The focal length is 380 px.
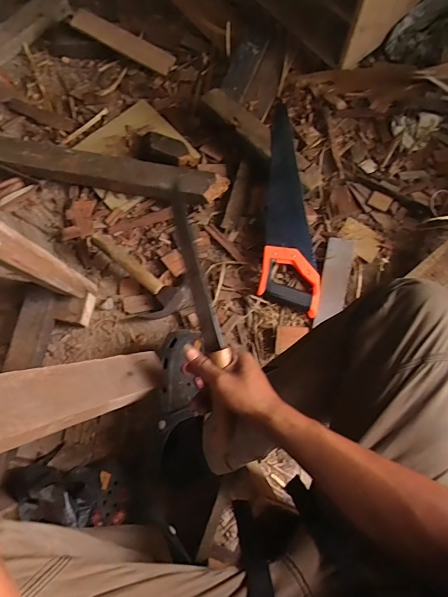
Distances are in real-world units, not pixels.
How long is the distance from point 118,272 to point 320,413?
1.607 feet

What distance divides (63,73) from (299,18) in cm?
57.7

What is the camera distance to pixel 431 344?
1.488 feet

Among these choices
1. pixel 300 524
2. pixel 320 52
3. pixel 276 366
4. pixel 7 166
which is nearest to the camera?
pixel 300 524

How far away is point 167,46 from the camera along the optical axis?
0.93 m

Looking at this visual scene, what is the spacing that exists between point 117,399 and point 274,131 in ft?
2.07

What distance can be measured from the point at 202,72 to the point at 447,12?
1.863 feet

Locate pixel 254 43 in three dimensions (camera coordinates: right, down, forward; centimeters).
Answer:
(6.9, -56.7, 84.2)

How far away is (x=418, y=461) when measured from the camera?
432mm

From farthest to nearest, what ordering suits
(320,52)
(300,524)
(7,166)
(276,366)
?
(320,52) → (7,166) → (276,366) → (300,524)

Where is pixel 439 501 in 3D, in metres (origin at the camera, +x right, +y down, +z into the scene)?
(0.203, 0.191, 0.357)

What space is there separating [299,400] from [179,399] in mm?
205

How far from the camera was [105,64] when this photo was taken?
911 mm

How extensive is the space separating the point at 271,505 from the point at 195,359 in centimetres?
21.5

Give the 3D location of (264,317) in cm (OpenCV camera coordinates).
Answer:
(8.1, 3.7, 75.1)

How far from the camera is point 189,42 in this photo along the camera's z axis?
919 mm

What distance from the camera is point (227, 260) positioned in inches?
30.89

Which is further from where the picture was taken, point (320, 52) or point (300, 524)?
point (320, 52)

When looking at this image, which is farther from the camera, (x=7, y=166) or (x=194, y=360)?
(x=7, y=166)

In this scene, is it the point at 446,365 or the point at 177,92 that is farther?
the point at 177,92

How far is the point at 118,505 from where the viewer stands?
628mm

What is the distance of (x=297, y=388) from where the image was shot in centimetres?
55.3

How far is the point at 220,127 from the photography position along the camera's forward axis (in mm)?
847
